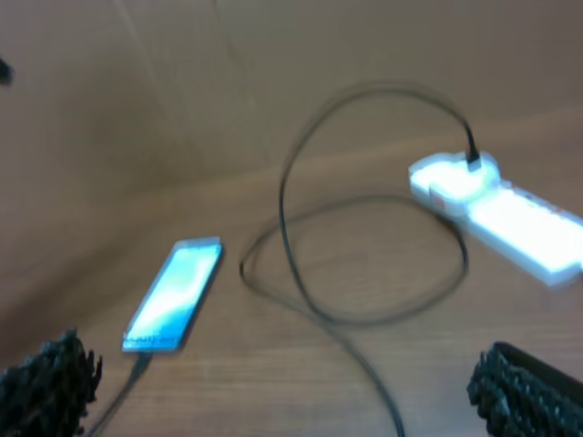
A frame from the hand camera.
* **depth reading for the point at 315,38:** 0.55m
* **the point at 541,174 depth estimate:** 0.46m
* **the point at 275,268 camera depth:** 0.46m
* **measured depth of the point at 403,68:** 0.56m
